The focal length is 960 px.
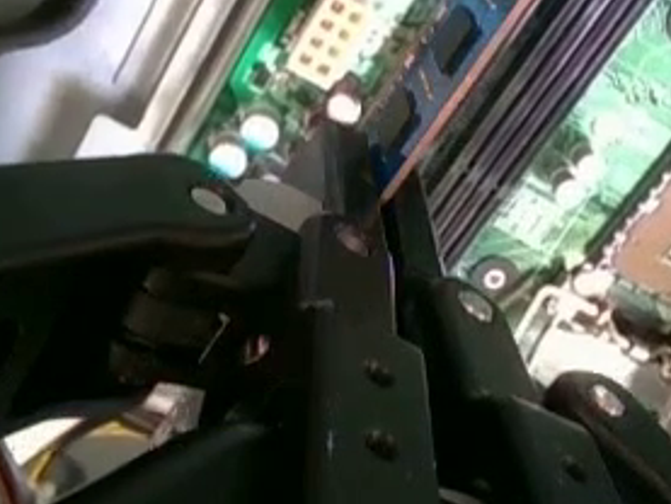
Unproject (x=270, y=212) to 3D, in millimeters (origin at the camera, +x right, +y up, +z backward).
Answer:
(-9, 5, -129)

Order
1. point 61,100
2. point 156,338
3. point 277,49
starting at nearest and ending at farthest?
point 156,338 → point 277,49 → point 61,100

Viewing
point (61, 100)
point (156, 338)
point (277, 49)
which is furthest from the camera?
point (61, 100)

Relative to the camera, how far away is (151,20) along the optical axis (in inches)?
8.44

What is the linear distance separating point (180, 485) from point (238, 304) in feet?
0.111

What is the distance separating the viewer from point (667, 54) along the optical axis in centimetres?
20.6

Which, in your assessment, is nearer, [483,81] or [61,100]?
[483,81]

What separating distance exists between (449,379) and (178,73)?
130 mm

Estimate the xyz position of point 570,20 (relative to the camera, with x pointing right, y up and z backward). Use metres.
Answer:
(0.048, 0.048, -0.196)

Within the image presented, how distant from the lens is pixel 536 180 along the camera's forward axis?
221mm

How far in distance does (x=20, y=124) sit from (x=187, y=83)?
0.044 meters

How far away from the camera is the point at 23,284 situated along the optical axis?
87 mm

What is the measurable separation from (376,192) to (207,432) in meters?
0.061

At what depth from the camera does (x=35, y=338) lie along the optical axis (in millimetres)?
95

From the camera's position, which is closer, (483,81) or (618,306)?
(483,81)

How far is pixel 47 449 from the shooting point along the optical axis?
24.4 cm

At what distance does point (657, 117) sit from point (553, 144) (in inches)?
0.93

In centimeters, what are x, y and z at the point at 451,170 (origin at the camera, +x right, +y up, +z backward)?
(2.6, 1.8, -21.3)

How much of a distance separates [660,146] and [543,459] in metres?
0.143

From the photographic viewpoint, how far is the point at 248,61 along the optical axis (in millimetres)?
204

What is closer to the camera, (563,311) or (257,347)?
(257,347)

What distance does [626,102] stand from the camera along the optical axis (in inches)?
8.33

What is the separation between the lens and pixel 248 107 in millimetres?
207
